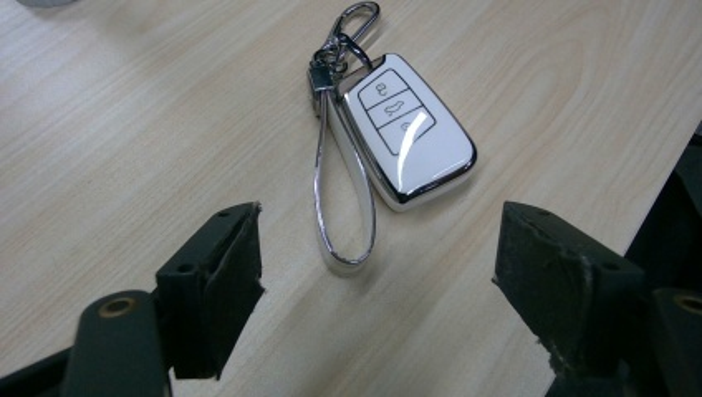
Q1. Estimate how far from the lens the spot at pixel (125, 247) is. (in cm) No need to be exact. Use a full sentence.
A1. From the viewpoint of this photo, the spot at pixel (125, 247) is 14cm away.

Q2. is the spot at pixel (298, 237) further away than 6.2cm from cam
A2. Yes.

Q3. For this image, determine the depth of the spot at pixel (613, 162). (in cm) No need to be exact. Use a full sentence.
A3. From the viewpoint of this photo, the spot at pixel (613, 162) is 15cm away.

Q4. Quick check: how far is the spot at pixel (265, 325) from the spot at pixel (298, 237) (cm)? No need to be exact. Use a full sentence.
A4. The spot at pixel (265, 325) and the spot at pixel (298, 237) are 3cm apart.

